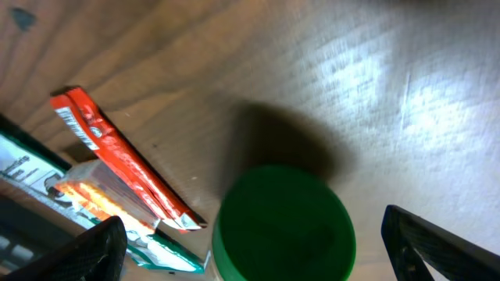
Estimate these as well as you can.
| the long orange-red packet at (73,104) forward distance from tips along the tool axis | 7.4 centimeters |
| hand lateral shift for the long orange-red packet | 10.5 centimeters left |
| the long orange-red packet vert. offset from the gripper axis, wrist cam | 2.7 centimeters up |
